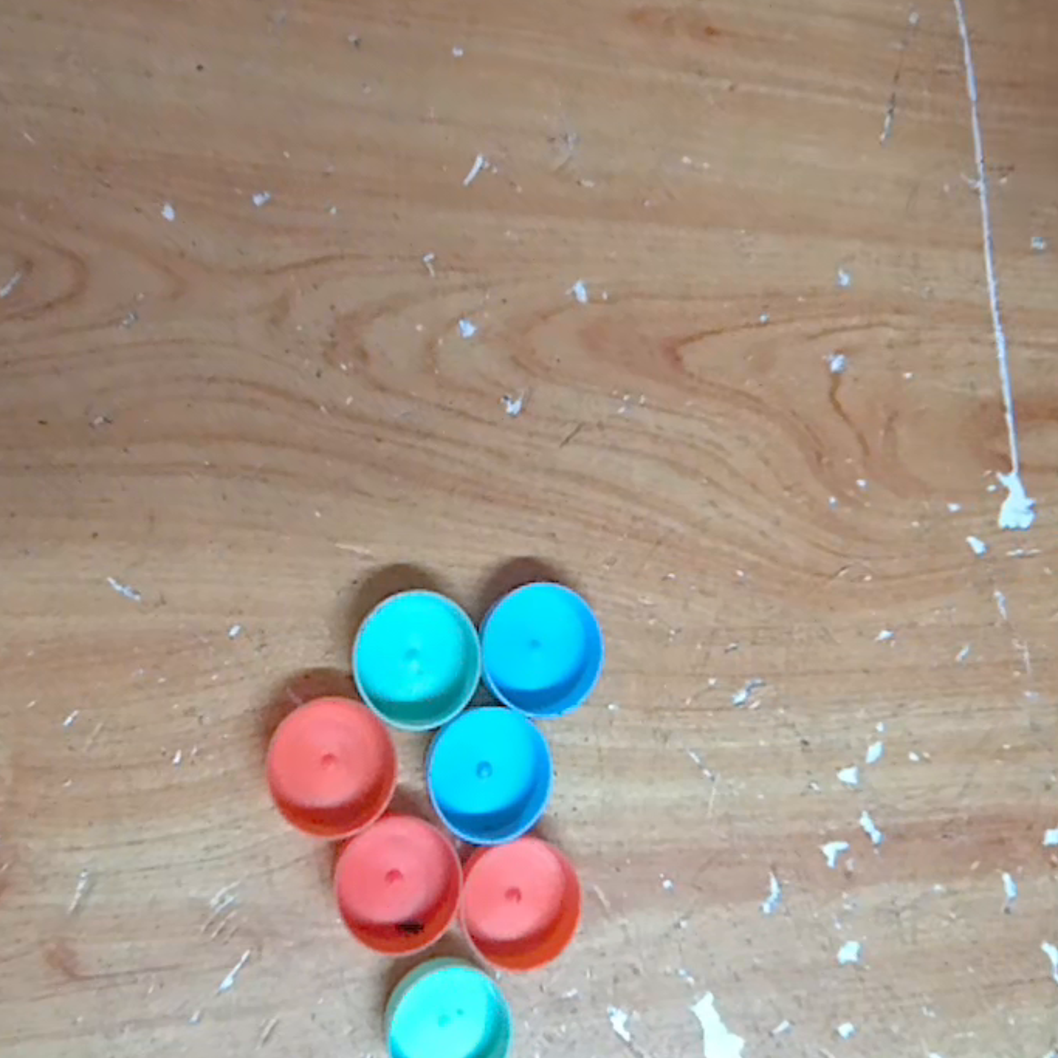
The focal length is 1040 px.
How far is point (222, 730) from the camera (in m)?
0.211
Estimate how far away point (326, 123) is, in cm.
21.4
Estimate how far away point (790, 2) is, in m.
0.238
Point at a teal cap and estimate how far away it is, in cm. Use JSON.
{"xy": [451, 1029], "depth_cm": 21.9}
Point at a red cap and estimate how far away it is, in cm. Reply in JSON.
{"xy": [522, 886], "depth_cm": 22.3}
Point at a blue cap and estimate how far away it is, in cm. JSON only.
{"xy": [544, 629], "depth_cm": 22.3}
